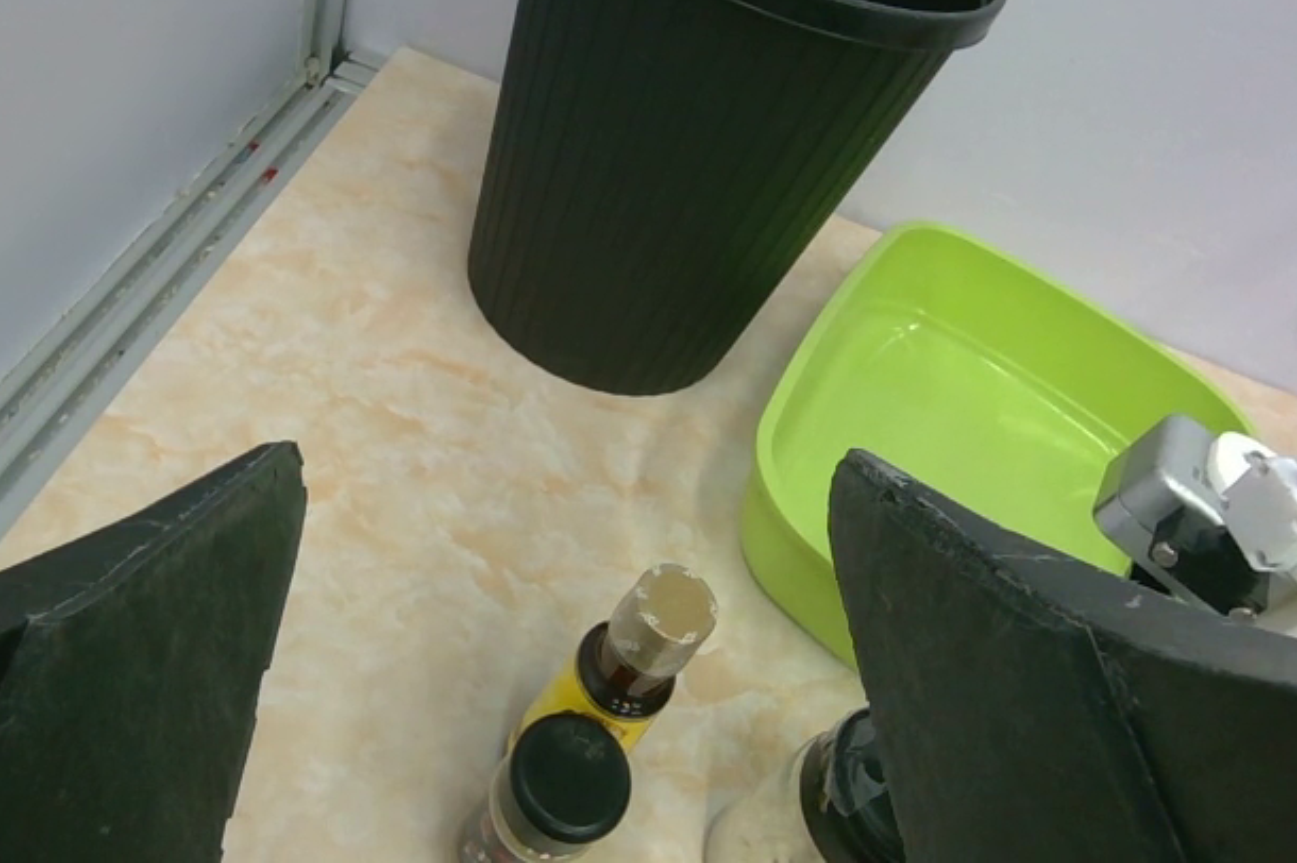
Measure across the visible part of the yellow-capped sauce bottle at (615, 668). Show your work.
Actual size ~ 3.6 cm
Opposite edges: (580, 641), (665, 706)
Size in the image = sqrt((665 - 580)**2 + (706 - 641)**2) = 107 px
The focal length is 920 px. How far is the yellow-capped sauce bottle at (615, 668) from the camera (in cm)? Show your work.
Distance from the camera = focal length * actual size / size in the image = 920 * 3.6 / 107 = 31.0 cm
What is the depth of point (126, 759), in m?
0.091
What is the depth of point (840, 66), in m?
0.384
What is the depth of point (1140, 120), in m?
0.682
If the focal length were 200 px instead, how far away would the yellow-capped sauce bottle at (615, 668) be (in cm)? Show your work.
Distance from the camera = focal length * actual size / size in the image = 200 * 3.6 / 107 = 6.7 cm
